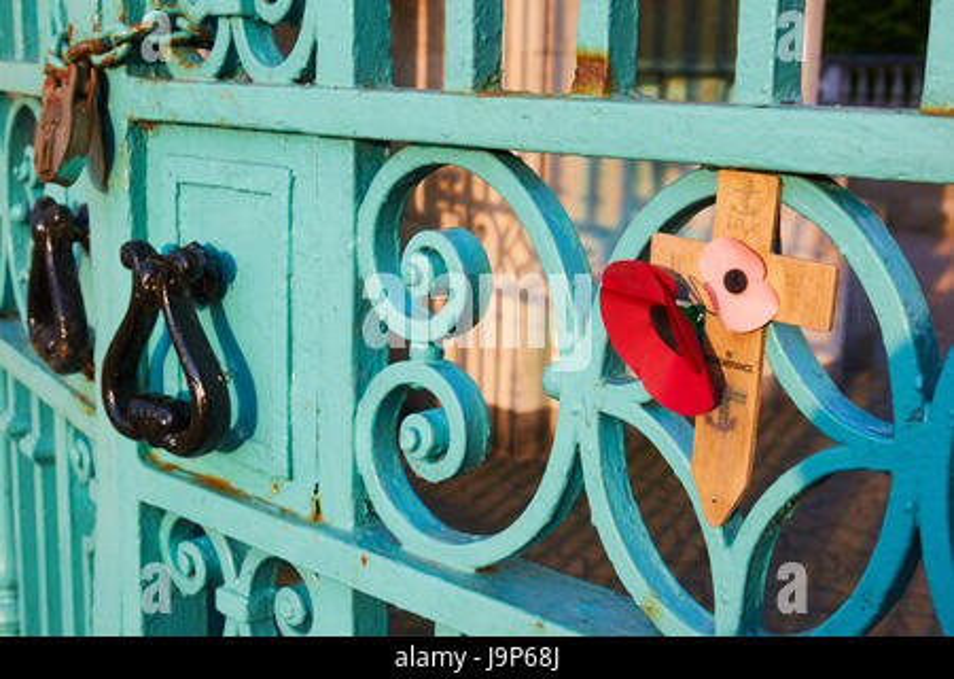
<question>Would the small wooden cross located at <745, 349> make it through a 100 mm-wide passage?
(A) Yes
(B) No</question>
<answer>(A) Yes</answer>
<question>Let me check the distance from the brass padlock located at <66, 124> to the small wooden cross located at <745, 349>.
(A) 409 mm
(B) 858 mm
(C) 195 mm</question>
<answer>(A) 409 mm</answer>
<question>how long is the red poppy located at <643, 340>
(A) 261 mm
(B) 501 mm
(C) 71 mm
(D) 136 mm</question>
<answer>(C) 71 mm</answer>
